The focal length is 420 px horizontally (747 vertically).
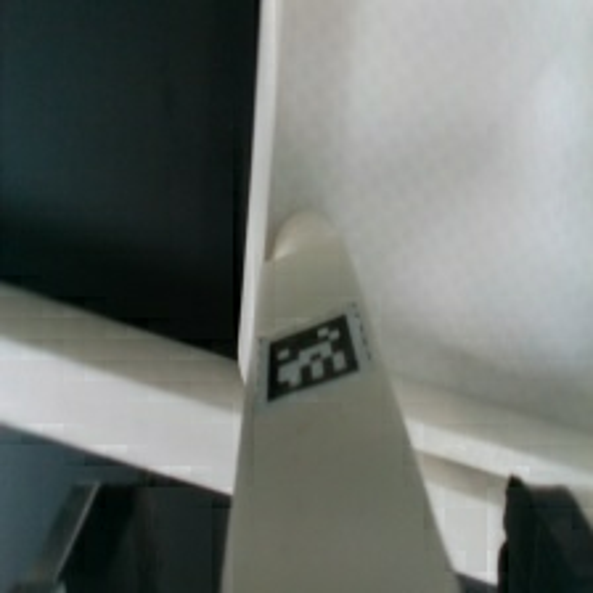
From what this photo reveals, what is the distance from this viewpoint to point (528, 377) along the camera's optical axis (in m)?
0.192

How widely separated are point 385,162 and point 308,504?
12.3 cm

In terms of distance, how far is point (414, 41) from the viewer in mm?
168

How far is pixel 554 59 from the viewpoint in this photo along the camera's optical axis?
0.171m

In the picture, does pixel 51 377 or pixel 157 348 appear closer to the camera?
pixel 51 377

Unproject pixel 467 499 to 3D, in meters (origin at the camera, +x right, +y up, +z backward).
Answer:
(0.068, -0.048, -0.172)

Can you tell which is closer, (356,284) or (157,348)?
(356,284)

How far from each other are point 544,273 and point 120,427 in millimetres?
180

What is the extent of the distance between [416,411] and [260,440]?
105 millimetres

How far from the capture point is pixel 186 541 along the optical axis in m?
0.203

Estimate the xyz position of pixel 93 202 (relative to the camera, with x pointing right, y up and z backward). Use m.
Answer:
(-0.087, 0.021, -0.176)

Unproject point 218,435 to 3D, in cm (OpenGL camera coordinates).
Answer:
(-3.1, -3.1, -16.0)

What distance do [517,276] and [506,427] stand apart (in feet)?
0.123

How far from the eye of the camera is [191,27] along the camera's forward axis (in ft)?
0.546

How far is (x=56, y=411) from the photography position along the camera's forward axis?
15.5cm

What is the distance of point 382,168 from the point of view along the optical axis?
175 millimetres

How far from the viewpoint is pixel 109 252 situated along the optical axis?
17.9 cm

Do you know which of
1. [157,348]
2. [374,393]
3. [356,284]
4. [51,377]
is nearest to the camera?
[374,393]

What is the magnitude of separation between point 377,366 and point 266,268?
42 millimetres

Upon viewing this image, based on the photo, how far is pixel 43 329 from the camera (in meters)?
0.162

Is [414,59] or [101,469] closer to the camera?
[414,59]

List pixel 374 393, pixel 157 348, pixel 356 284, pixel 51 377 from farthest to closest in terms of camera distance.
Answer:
pixel 157 348, pixel 51 377, pixel 356 284, pixel 374 393

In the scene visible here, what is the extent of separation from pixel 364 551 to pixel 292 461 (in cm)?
1.8
